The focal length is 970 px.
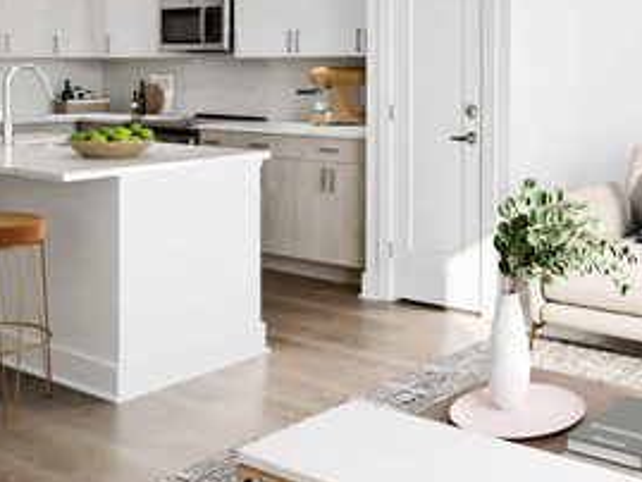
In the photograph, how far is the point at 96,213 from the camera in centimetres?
387

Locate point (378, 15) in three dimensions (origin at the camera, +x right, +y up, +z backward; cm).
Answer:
(30, 120, -509)

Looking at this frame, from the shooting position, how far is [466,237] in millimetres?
4889

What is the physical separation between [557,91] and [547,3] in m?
0.47

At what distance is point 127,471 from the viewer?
320 centimetres

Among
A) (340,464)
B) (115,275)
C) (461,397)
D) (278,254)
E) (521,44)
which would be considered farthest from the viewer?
(278,254)

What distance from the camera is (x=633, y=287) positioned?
379 cm

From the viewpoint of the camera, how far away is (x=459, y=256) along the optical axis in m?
4.93

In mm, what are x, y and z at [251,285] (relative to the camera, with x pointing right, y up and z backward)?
(-287, -184, -4336)

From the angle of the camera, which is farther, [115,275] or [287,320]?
[287,320]

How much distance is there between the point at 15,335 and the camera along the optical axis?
4248mm

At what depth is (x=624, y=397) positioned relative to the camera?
2616 mm

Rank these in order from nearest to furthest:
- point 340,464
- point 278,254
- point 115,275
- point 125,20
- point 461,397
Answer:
point 340,464
point 461,397
point 115,275
point 278,254
point 125,20

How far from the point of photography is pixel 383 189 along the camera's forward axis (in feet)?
17.0

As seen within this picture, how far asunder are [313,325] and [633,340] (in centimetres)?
158

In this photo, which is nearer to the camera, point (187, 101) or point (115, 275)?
point (115, 275)

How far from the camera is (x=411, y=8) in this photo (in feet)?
16.2

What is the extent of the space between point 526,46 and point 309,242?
184cm

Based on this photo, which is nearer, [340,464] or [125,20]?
[340,464]

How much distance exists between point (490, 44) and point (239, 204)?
145 cm

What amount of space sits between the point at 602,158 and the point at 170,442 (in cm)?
279

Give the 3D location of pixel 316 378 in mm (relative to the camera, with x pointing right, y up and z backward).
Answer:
(-8, -543, -4010)

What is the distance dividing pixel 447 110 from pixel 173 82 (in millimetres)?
3111
